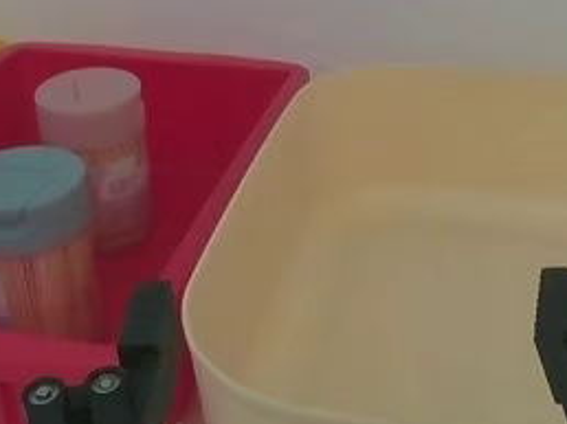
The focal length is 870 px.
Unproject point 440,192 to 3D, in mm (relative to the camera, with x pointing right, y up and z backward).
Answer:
(84, 11, -458)

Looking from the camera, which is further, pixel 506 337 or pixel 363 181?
pixel 363 181

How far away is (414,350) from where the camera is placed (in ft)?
1.234

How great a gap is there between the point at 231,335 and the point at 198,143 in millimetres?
173

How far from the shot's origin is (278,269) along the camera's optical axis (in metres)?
0.391

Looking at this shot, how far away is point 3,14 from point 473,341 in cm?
38.0

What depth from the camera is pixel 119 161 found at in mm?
404

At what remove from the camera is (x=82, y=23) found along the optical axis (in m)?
0.560

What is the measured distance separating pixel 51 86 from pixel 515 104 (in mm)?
229

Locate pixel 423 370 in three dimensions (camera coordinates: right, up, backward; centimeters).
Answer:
(5.8, -6.5, -36.7)

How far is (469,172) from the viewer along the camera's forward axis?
454 millimetres

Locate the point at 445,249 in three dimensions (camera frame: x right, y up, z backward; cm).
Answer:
(8.0, -1.8, -42.9)

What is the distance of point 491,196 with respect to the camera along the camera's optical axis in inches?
17.87

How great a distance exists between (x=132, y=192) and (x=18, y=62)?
0.419 feet

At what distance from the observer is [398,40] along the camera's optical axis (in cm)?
50.7

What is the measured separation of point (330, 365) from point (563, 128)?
176mm

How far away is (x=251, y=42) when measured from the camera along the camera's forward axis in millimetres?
536

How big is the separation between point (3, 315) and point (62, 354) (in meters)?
0.081

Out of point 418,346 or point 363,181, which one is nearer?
point 418,346

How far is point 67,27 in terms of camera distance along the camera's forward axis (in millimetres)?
565
